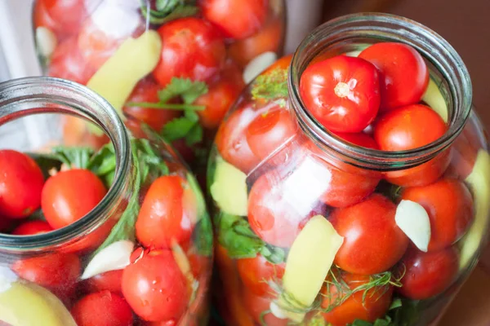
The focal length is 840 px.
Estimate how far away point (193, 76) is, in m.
0.519
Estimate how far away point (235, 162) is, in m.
0.473
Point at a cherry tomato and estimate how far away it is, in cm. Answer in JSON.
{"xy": [341, 93], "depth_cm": 41.9}
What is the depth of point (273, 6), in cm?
53.2
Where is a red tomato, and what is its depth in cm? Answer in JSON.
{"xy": [368, 236], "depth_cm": 42.7}
